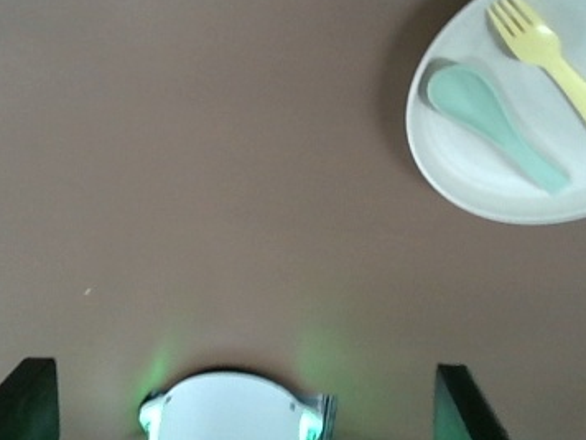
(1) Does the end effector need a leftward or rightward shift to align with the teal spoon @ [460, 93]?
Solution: It's right for the teal spoon @ [460, 93].
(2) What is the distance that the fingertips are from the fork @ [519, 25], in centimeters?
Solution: That's about 31.4 cm.
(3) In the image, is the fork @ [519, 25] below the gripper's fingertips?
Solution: No.
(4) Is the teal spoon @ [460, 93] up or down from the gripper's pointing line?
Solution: The gripper should go up.
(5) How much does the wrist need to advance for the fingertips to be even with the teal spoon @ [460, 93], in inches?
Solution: 10.5 in or so.
